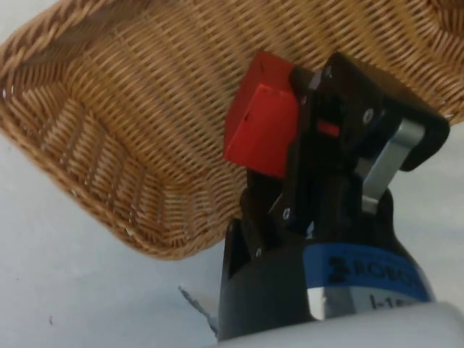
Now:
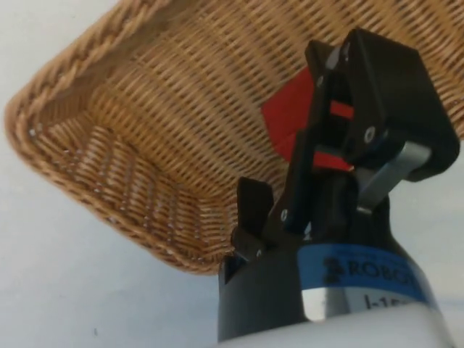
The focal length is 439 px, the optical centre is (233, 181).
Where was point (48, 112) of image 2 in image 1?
[22, 75]
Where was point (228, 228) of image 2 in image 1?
[190, 215]
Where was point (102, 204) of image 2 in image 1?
[65, 174]
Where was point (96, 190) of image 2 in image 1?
[61, 161]
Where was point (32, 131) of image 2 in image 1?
[4, 92]
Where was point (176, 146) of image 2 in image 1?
[147, 128]
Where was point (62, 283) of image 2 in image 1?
[16, 264]
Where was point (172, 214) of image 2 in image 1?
[137, 196]
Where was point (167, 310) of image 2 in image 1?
[122, 302]
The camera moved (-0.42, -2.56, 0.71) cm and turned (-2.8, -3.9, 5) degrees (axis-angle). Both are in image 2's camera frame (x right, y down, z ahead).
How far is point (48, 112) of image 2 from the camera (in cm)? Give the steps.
Same point in image 1: (22, 75)
Lens distortion: small
Without the rotation = (22, 75) rotated by (2.8, 3.9, -5) degrees = (46, 73)
Shift in y = 73 - 112 = -39 px
Pixels from centre = 73 - 181 = -108 px
Depth = (focal length · move down - pixels from centre · move ahead) / shift = (439 · (-2.56) - (-108) · 0.71) / (-39) = (-1123.84 - (-76.68)) / (-39) = -1047.16 / (-39) = 26.9 cm
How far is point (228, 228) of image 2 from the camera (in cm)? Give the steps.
Same point in image 1: (190, 215)
Lens distortion: small
Without the rotation = (190, 215) rotated by (2.8, 3.9, -5) degrees = (222, 196)
Shift in y = 196 - 228 = -32 px
Pixels from centre = 196 - 181 = 15 px
Depth = (focal length · move down - pixels from centre · move ahead) / shift = (439 · (-2.56) - 15 · 0.71) / (-32) = (-1123.84 - 10.65) / (-32) = -1134.49 / (-32) = 35.5 cm
